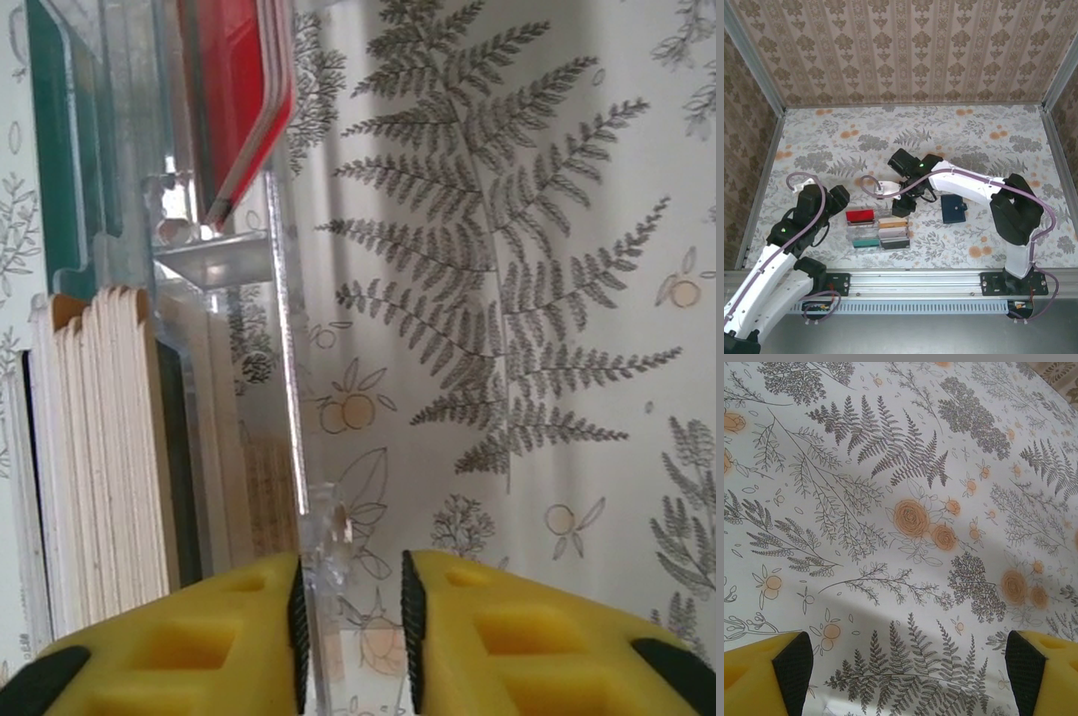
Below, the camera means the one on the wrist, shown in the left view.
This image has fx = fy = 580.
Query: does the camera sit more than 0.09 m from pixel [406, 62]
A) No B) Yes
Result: B
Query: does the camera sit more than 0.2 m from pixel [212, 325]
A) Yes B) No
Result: B
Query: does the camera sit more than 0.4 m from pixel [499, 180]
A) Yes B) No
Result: B
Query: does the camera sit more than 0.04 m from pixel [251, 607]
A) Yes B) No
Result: A
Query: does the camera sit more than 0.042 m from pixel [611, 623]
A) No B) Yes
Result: B
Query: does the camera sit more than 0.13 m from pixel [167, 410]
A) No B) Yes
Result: A
